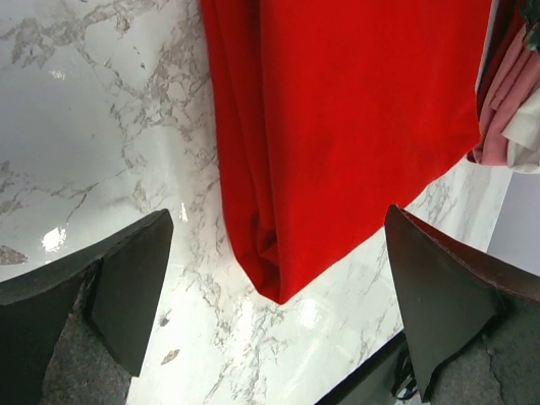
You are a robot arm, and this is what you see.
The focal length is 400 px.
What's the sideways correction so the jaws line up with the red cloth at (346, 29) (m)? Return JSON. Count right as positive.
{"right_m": 0.029}
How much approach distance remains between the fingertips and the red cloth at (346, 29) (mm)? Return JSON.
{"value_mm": 67}
